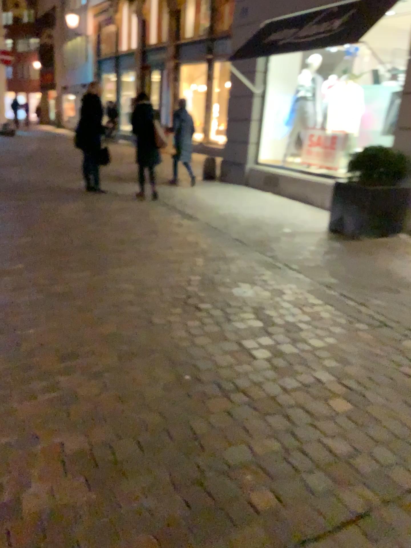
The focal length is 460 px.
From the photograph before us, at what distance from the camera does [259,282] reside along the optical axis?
12.3ft

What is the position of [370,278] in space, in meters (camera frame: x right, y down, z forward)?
(1.47, 0.09, 4.10)

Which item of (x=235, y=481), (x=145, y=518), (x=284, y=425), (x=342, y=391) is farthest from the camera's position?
(x=342, y=391)

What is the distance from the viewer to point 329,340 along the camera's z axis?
2852 millimetres

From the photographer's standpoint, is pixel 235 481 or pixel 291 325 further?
pixel 291 325

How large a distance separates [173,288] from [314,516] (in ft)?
6.87

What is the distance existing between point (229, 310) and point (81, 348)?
3.49ft

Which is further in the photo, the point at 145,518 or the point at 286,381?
the point at 286,381

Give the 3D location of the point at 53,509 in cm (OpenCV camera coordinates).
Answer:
(-50, 79, 151)

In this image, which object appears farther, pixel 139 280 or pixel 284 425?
pixel 139 280

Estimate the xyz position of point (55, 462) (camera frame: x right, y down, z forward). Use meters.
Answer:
(-0.55, 0.72, 1.70)

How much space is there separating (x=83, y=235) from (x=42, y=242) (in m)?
0.43

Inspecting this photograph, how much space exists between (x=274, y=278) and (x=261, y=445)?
2.17 metres

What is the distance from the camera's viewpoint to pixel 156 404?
2.06 meters

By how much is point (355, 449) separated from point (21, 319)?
2008mm

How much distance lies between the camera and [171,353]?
2.50 m

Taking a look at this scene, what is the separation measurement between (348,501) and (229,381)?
823 mm

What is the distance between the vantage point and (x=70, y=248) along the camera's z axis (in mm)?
4188

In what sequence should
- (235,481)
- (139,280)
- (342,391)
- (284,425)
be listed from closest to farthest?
(235,481), (284,425), (342,391), (139,280)

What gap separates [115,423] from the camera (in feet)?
6.28

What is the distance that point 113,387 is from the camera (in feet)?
7.09

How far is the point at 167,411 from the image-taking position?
2.02 m

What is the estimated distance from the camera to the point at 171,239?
4730 millimetres
